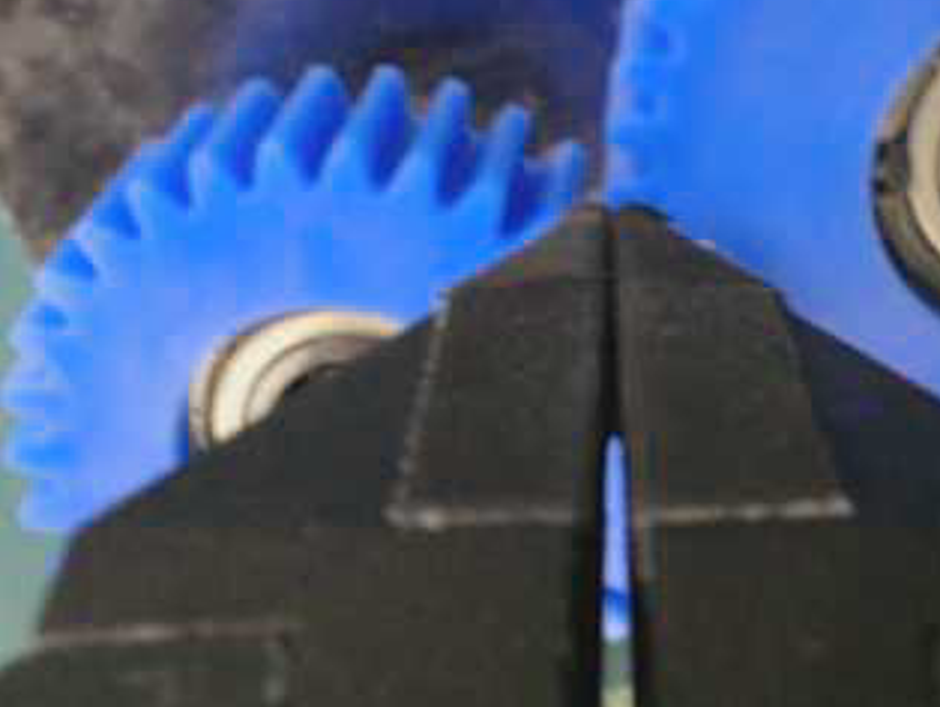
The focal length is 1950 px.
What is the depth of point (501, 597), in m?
0.089
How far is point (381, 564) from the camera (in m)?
0.089
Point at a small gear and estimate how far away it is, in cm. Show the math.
Pixel: (291, 220)
Endpoints: (5, 397), (468, 115)
Span in the image = √((468 − 5)² + (397 − 115)²) = 542 px
True span ≈ 5.3 cm
Distance = focal length × true span / span in the image = 1950 × 5.3 / 542 = 19.1 cm
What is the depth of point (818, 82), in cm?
17.4
